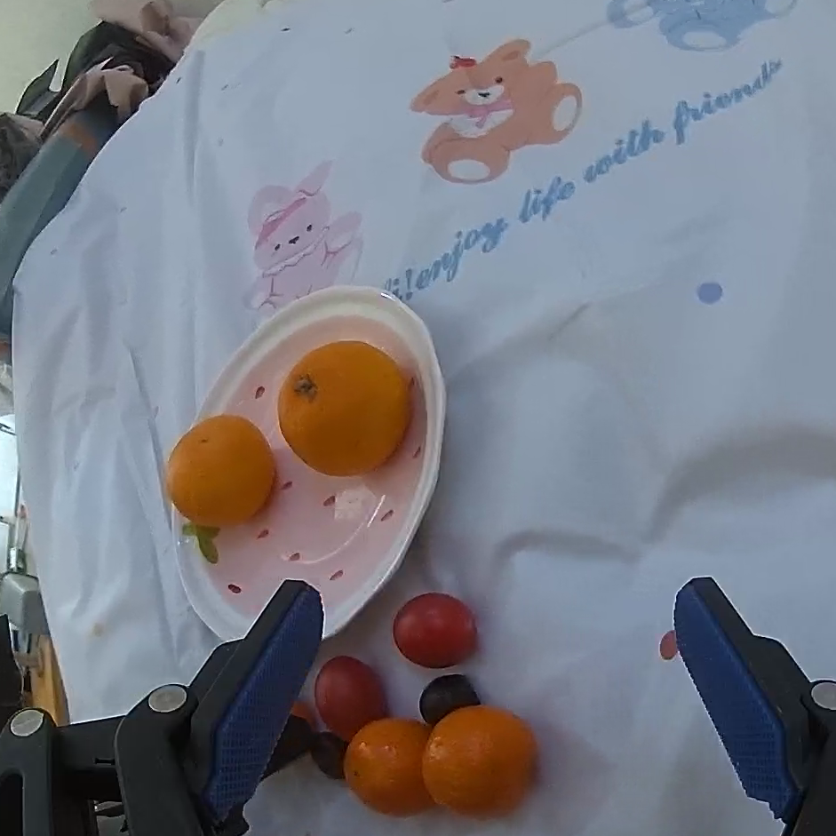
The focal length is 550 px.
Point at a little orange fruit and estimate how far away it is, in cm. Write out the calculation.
Pixel: (344, 402)
Opposite edges: (298, 456), (392, 361)
Span in the image = sqrt((392 - 298)**2 + (456 - 361)**2) = 134 px
Actual span ~ 6.1 cm
Distance from the camera = focal length * actual span / span in the image = 550 * 6.1 / 134 = 25.0 cm
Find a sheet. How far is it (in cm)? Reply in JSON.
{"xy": [828, 290], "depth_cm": 17.7}
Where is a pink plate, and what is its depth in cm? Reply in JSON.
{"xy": [339, 535], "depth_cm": 26.3}
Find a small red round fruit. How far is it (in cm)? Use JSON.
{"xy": [433, 631], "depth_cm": 20.0}
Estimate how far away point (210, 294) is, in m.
0.38
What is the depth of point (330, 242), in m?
0.34
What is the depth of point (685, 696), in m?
0.16
